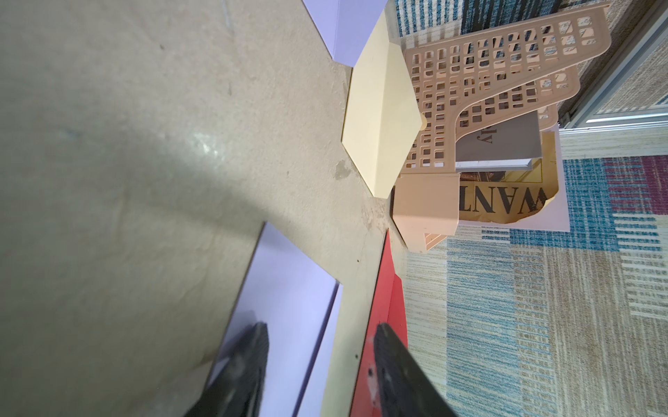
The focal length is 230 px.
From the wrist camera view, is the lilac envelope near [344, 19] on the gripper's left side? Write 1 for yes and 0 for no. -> 0
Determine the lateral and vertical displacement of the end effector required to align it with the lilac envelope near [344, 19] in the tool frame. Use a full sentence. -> To line the gripper up with the lilac envelope near [344, 19] in its own frame, it should move 15 mm right and 121 mm up.
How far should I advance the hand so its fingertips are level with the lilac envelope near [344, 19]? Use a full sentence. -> Only counting the approach direction, the lilac envelope near [344, 19] is forward of the fingertip plane by 133 mm.
